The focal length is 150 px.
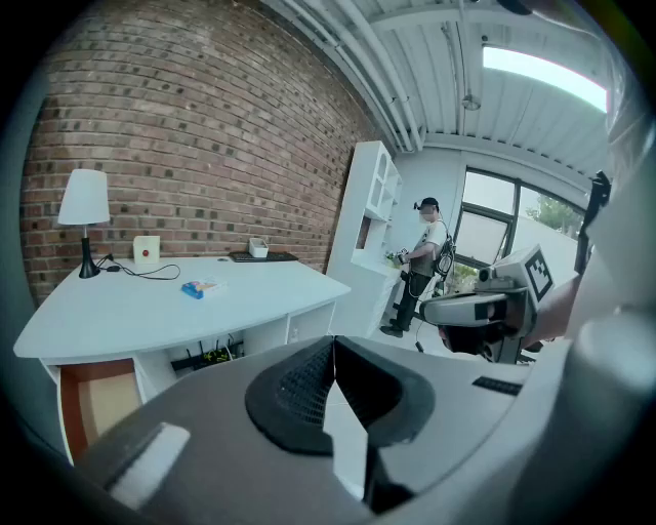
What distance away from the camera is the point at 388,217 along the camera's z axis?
74.81 inches

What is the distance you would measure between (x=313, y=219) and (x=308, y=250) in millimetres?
279

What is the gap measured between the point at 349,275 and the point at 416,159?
7.434 feet

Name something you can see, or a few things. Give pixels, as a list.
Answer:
- window [490,210]

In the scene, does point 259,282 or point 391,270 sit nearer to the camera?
point 259,282

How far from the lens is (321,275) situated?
0.908 metres

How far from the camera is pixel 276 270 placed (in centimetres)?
80.6

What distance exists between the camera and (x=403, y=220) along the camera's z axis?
2.212 metres

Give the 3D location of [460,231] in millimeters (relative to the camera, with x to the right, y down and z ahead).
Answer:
(2127, -519, 2102)

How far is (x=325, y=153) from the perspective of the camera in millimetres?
1154

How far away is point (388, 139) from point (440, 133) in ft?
2.876

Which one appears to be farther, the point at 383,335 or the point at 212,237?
the point at 383,335

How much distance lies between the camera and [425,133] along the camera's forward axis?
1.843 metres

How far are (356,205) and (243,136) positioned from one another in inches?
40.65

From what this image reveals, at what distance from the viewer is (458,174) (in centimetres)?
178.3

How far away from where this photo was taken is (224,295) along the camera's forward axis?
0.452 m

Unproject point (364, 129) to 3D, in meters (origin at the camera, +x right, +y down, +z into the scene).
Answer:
(0.372, -1.530, 1.438)

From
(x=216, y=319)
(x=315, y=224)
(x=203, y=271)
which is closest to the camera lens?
(x=216, y=319)
